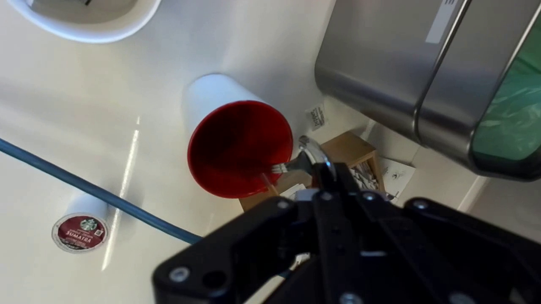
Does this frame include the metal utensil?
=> Yes
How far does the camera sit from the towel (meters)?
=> I can't spot any towel.
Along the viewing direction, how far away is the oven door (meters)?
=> I can't tell, because I don't see any oven door.
